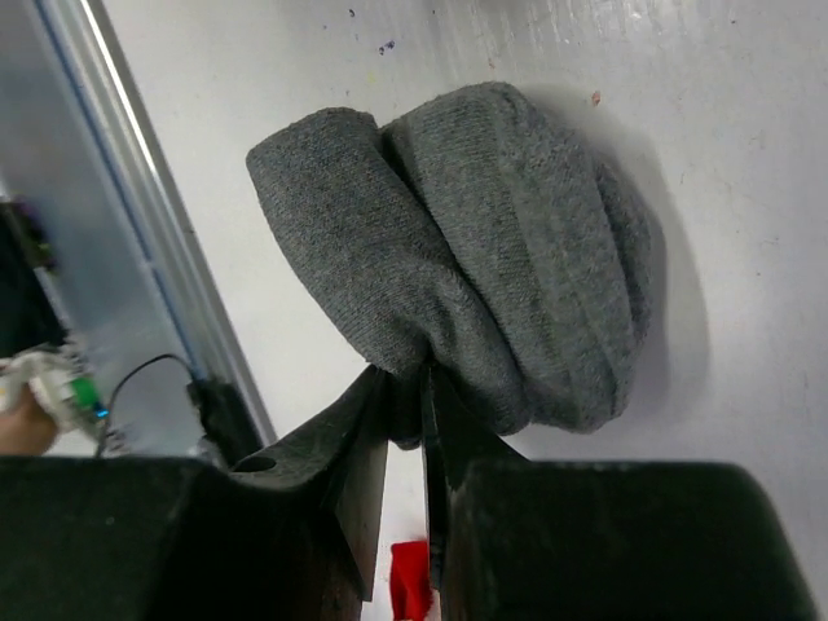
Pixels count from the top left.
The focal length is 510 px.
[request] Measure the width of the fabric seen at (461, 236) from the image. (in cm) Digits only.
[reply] 7.3
